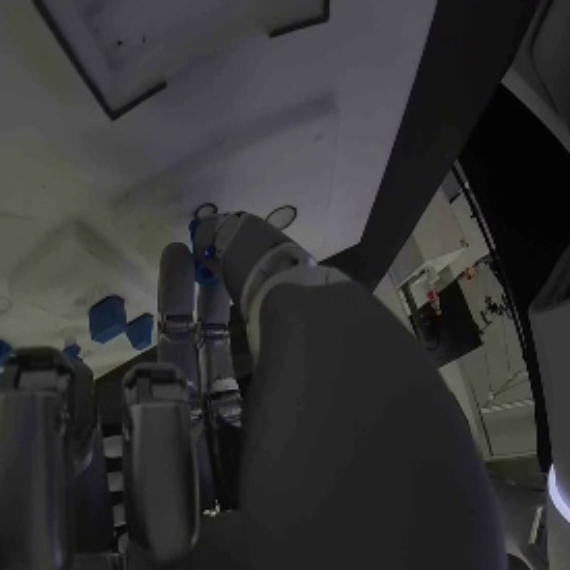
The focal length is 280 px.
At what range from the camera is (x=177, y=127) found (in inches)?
3.89

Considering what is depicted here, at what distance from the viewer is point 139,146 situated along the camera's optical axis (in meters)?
0.096

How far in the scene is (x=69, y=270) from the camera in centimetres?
11.6

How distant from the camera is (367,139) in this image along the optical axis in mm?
155

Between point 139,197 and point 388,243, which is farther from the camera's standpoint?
point 388,243

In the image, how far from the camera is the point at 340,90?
118 mm

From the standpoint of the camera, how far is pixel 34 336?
0.460ft

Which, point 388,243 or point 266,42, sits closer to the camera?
point 266,42

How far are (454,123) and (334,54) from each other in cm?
12.7

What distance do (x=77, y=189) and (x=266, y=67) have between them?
0.083m

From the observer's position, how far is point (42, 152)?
0.238 feet

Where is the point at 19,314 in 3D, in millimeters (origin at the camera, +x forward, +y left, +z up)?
(118, 157, -7)

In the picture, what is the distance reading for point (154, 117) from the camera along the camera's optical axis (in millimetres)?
90

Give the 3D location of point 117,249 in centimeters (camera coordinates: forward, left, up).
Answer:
(12.8, 8.6, 1.7)

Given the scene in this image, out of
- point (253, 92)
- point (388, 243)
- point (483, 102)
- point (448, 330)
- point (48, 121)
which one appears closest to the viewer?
point (48, 121)

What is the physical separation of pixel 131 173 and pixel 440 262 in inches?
71.85

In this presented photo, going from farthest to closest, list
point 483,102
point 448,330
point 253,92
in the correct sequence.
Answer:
point 448,330, point 483,102, point 253,92

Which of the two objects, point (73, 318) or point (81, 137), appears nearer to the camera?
point (81, 137)

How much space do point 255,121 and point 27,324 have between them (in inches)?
6.58

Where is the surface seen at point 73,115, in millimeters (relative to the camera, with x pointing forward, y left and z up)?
(72, 68, 49)

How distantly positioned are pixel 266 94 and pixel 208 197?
4.8 cm

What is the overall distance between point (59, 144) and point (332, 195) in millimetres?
156

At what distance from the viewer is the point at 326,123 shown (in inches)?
4.94
